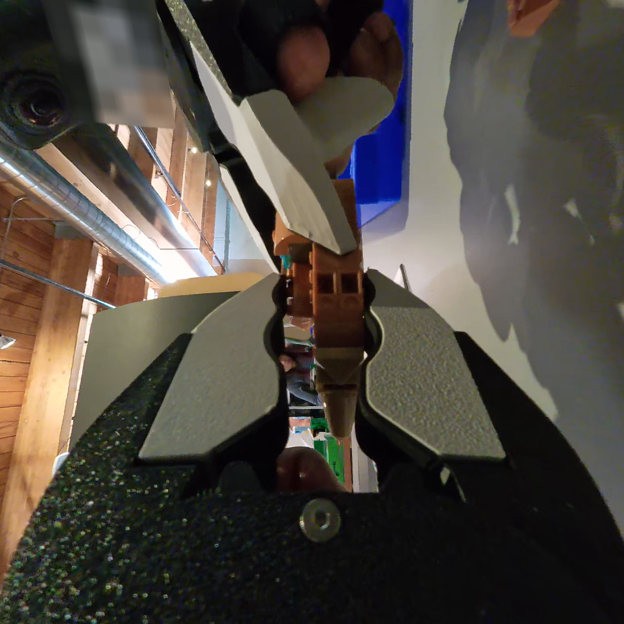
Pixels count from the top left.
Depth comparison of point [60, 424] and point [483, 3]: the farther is point [60, 424].
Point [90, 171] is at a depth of 301 centimeters.
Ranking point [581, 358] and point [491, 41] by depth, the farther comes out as point [491, 41].
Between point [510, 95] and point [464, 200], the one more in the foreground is point [510, 95].
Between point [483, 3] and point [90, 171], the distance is 372 centimeters.
